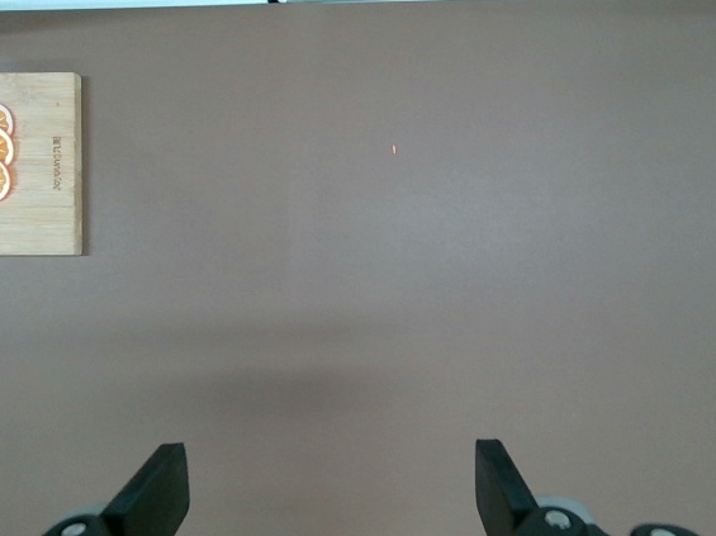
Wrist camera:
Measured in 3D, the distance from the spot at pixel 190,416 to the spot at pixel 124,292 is 7 in.
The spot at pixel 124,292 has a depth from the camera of 26 in.
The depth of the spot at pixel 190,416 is 25 in.
